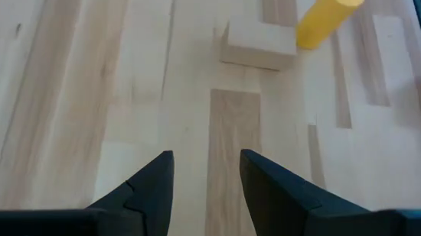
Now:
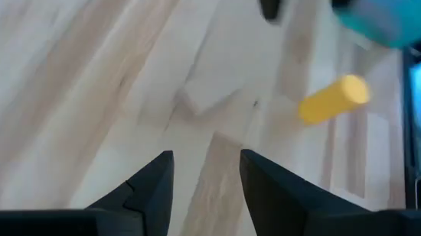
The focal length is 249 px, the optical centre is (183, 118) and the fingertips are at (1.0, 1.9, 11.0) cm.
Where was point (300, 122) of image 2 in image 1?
[300, 50]
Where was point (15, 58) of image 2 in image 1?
out of view
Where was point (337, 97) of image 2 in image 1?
[331, 8]
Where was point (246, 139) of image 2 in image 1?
[247, 87]
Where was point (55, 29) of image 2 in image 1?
[22, 38]
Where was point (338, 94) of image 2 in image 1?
[332, 3]
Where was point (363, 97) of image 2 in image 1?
out of view
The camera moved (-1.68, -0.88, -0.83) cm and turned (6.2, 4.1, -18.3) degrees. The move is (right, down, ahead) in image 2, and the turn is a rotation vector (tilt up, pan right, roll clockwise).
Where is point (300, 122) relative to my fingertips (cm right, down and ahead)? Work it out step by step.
In image 1: (300, 50)
Lens distortion: small
Corrected for the turn = (300, 50) rotated by (-6.2, -4.1, 18.3) degrees = (288, 115)
Parallax in x = 288 - 300 = -12 px
Pixels from centre = 288 - 183 = 105 px
Depth = (focal length * move right - pixels from centre * move ahead) / parallax = (249 * (-1.68) - 105 * (-0.83)) / (-12) = (-418.32 - (-87.15)) / (-12) = -331.17 / (-12) = 27.6 cm
Right of the camera = (x - centre x) * depth / focal length = (300 - 183) * 27.6 / 249 = 13.0 cm
Down from the camera = (y - centre y) * depth / focal length = (122 - 118) * 27.6 / 249 = 0.4 cm
Offset = (right, down, depth) - fingertips = (13.0, 0.4, 27.6) - (1.0, 1.9, 11.0) = (12.0, -1.5, 16.6) cm
Is that point where the fingertips would close? no
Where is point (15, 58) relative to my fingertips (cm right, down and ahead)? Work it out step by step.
In image 1: out of view, so can't triangulate
Depth by eye ~ 21.0 cm
Right of the camera ~ -14.4 cm
Down from the camera ~ -5.2 cm
Offset = (right, down, depth) - fingertips = (-14.4, -5.2, 21.0) - (1.0, 1.9, 11.0) = (-15.4, -7.1, 10.0) cm
Is that point where the fingertips would close? no
